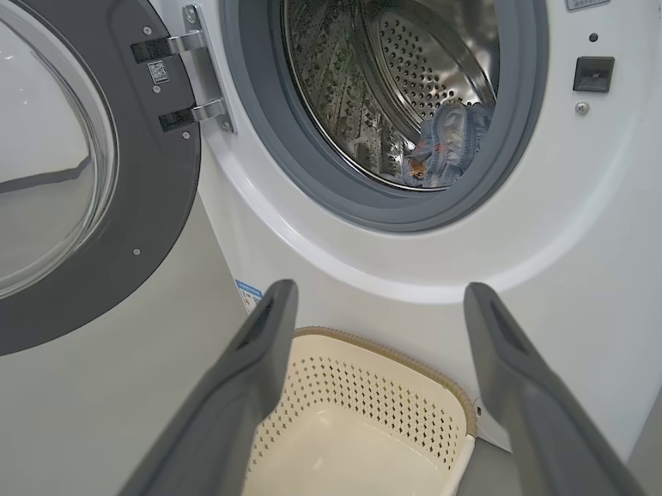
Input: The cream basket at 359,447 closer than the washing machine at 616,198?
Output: No
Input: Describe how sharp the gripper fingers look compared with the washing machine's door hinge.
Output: The gripper fingers look soft and blurry, while the door hinge looks sharper.
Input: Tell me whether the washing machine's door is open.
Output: Yes, the washing machine's door is swung open to the left.
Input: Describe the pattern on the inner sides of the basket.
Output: The basket's sides are covered with rows of small holes.
